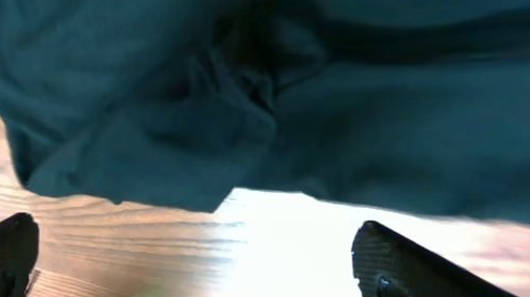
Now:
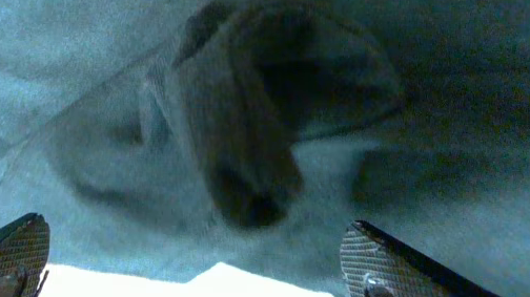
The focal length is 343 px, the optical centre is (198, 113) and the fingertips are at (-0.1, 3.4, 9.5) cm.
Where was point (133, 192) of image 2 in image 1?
[183, 131]
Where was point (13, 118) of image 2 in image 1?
[87, 102]
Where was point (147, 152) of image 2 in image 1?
[192, 102]
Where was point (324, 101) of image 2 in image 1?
[288, 65]
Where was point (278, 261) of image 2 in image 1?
[273, 175]
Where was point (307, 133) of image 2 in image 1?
[283, 83]
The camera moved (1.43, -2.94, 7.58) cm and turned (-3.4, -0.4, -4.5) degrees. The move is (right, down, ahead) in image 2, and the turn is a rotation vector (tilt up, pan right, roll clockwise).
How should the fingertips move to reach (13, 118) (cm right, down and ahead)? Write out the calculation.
Match in image 1: (87, 102)
Lens distortion: small
Corrected for the turn = (87, 102) rotated by (3.4, 0.4, 4.5) degrees = (91, 73)
Parallax in x = 91 - 13 = 78 px
Pixels from centre = 91 - 198 = -107 px
Depth = (focal length * move right - pixels from centre * move ahead) / parallax = (343 * 1.43 - (-107) * 7.58) / 78 = (490.49 - (-811.06)) / 78 = 1301.55 / 78 = 16.7 cm
Right of the camera = (x - centre x) * depth / focal length = (13 - 198) * 16.7 / 343 = -9.0 cm
Down from the camera = (y - centre y) * depth / focal length = (118 - 113) * 16.7 / 343 = 0.2 cm
Offset = (right, down, depth) - fingertips = (-9.0, 0.2, 16.7) - (-0.1, 3.4, 9.5) = (-8.9, -3.2, 7.2) cm
Would closing now pinch that exact spot? no
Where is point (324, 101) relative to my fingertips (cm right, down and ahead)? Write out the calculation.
Match in image 1: (288, 65)
Lens distortion: small
Corrected for the turn = (288, 65) rotated by (3.4, 0.4, 4.5) degrees = (296, 51)
Parallax in y = 51 - 101 = -50 px
Pixels from centre = 51 - 113 = -62 px
Depth = (focal length * move down - pixels from centre * move ahead) / parallax = (343 * (-2.94) - (-62) * 7.58) / (-50) = (-1008.42 - (-469.96)) / (-50) = -538.46 / (-50) = 10.8 cm
Right of the camera = (x - centre x) * depth / focal length = (324 - 198) * 10.8 / 343 = 4.0 cm
Down from the camera = (y - centre y) * depth / focal length = (101 - 113) * 10.8 / 343 = -0.4 cm
Offset = (right, down, depth) - fingertips = (4.0, -0.4, 10.8) - (-0.1, 3.4, 9.5) = (4.1, -3.8, 1.3) cm
Would closing now pinch that exact spot? no
